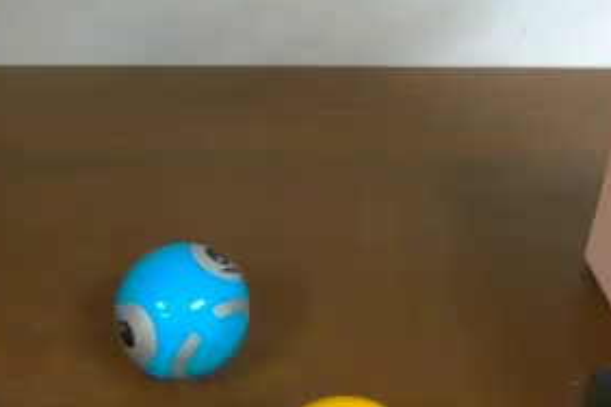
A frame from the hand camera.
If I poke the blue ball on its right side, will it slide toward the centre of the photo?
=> no
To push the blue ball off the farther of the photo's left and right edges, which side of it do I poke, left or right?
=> left
